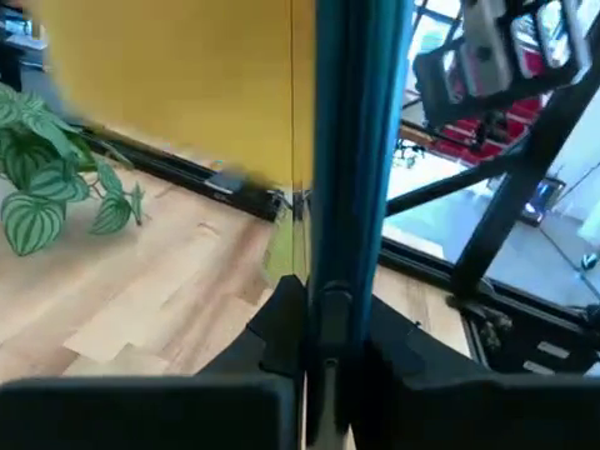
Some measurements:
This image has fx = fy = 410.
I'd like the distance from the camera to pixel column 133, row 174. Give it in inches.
About 27.0 inches
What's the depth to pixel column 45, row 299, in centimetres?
About 38.7 centimetres
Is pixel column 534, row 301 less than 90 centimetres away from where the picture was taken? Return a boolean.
True
